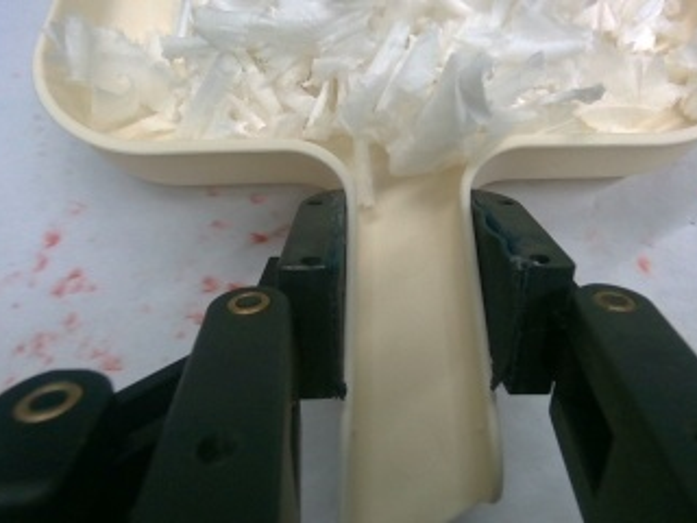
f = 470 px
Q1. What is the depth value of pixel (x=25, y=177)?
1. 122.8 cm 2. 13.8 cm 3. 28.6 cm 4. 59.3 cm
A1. 2

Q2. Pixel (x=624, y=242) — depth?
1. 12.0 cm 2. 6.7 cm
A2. 1

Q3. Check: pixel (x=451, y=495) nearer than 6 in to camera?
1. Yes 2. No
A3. 1

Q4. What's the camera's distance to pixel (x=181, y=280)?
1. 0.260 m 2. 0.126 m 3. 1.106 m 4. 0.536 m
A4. 2

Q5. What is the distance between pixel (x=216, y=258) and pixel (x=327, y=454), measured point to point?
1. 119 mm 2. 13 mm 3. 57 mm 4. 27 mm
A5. 3

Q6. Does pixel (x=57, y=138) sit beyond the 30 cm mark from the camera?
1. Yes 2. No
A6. 2

